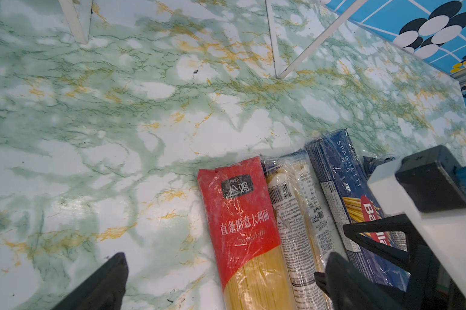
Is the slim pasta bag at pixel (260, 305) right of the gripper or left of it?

Right.

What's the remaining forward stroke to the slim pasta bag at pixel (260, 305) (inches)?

2.4 inches.

